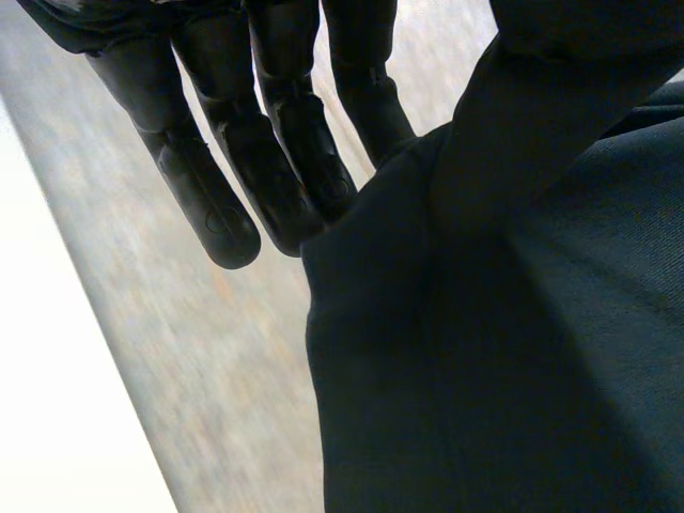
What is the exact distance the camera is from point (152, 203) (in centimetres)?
77.3

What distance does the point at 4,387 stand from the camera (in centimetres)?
62.7

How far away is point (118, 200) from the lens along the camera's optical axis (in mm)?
771

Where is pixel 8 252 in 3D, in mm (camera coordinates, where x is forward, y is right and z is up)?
(702, -565, 12)

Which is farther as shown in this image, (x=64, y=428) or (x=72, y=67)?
(x=72, y=67)

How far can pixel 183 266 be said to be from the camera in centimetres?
75.7

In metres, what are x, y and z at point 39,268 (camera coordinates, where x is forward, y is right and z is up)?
(0.720, -0.526, -0.015)

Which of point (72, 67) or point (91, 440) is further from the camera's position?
point (72, 67)

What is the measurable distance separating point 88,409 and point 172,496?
0.199 metres

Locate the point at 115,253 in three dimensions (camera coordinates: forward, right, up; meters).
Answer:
(0.756, -0.412, 0.011)

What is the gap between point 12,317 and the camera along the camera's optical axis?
0.667 m

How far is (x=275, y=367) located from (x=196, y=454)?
0.639 ft

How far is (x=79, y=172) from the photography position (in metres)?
0.776

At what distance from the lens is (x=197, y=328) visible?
29.17 inches

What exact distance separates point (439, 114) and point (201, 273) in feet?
1.721

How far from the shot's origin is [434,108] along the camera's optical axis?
2.542ft

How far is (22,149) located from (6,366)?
15.98 inches

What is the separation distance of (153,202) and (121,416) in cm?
37.6

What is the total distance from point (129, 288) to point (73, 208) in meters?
0.185

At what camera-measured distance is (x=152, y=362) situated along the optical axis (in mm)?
728
